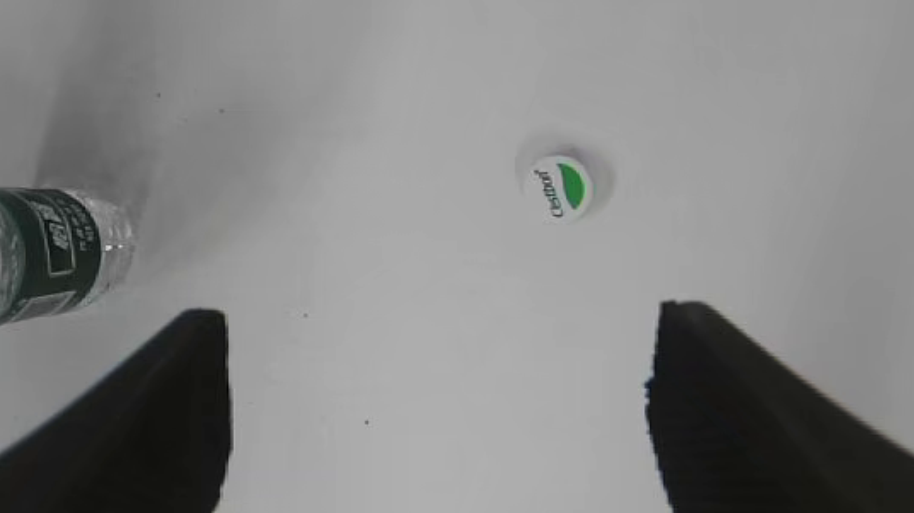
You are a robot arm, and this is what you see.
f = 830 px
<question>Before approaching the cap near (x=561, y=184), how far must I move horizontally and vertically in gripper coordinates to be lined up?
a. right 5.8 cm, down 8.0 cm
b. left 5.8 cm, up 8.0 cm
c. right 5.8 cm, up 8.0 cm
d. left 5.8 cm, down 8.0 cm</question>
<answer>a.</answer>
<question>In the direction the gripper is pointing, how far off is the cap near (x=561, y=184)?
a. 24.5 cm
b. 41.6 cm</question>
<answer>a.</answer>
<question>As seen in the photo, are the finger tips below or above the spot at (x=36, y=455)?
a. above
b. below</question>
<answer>a.</answer>
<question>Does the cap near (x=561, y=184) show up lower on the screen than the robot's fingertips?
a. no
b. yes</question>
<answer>a.</answer>
